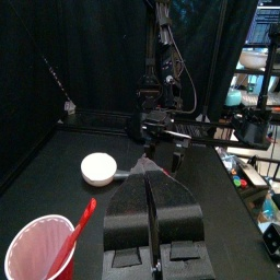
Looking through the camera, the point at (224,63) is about 0.85 m away.
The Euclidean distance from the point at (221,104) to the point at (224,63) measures 0.16 m.
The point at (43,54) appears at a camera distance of 0.66 m.
